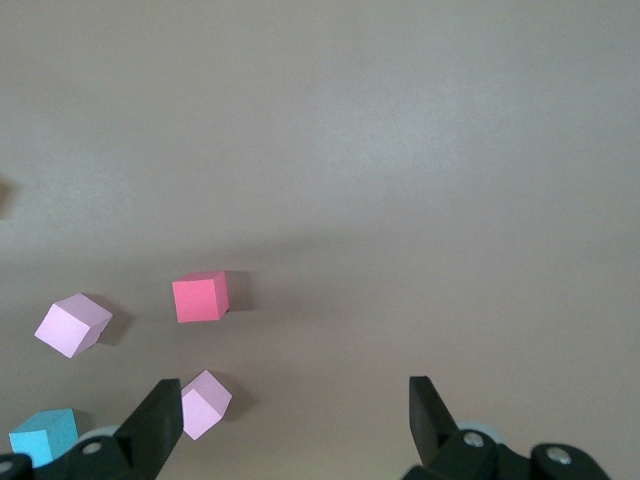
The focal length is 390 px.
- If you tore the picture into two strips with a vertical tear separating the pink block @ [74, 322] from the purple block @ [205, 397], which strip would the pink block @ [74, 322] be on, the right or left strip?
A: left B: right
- A
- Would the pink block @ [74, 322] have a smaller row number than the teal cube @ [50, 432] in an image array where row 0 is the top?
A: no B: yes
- B
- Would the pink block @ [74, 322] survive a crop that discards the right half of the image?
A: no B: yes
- B
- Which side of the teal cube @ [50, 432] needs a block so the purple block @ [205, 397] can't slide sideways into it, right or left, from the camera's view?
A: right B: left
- A
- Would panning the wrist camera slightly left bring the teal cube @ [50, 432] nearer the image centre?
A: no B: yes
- B
